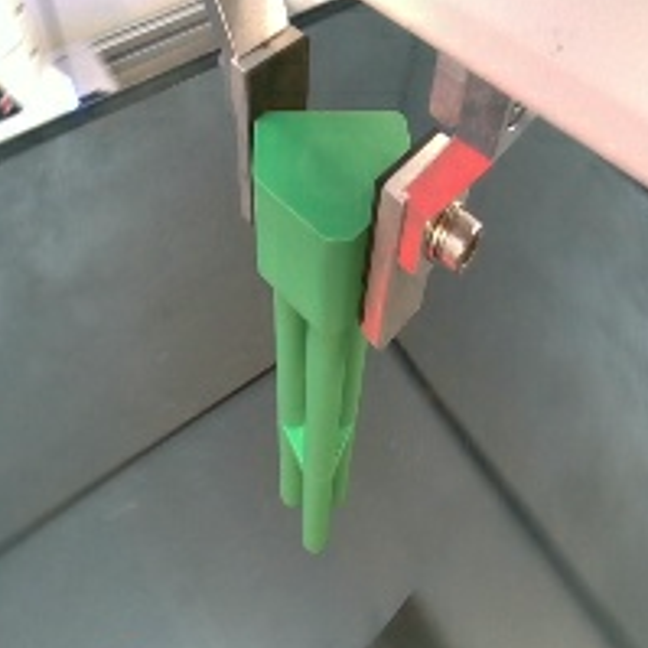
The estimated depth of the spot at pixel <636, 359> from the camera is 39.3 cm.
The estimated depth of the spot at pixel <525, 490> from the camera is 42.3 cm.
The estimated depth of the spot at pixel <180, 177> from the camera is 44.2 cm.
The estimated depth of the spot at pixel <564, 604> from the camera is 39.7 cm.
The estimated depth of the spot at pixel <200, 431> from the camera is 45.9 cm.
